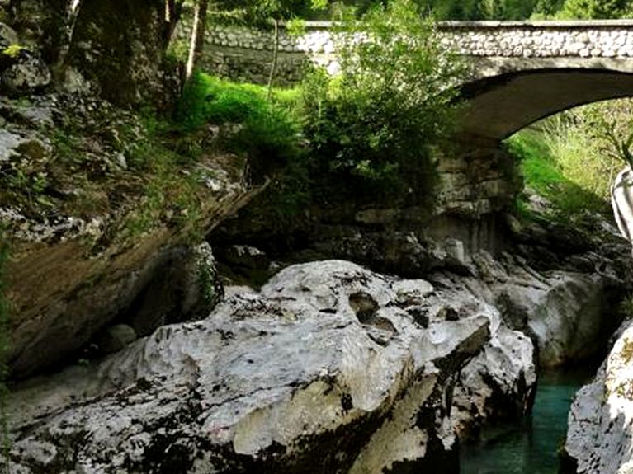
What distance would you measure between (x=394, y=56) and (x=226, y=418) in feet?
42.7

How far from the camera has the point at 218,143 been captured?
11.6m

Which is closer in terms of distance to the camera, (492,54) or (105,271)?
(105,271)

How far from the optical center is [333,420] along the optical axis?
810cm

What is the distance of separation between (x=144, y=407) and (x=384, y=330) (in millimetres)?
3538

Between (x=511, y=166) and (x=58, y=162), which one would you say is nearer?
(x=58, y=162)

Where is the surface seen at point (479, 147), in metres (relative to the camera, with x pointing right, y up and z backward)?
(5.37, 2.93, -24.98)

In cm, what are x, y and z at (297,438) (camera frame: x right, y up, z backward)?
(-17, -197, -769)

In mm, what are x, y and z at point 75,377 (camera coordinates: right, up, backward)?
(-2672, -1571, -9070)

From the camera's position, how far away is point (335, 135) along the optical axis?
18140 mm

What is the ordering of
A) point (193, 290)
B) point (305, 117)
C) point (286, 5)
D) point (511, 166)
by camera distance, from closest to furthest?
point (193, 290)
point (305, 117)
point (286, 5)
point (511, 166)

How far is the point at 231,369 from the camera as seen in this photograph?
331 inches

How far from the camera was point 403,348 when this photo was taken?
971 cm

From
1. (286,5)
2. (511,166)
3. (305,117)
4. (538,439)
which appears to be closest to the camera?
(538,439)

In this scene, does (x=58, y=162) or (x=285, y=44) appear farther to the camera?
(x=285, y=44)

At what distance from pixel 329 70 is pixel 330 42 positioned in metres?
1.00

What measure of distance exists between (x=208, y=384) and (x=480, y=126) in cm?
1773

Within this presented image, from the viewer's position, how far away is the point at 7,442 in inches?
288

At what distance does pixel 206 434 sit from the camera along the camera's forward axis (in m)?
7.43

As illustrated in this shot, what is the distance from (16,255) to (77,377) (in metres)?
2.40

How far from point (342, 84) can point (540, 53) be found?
17.7 ft

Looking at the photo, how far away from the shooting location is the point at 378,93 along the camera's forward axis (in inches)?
722

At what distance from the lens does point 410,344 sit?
1011 cm
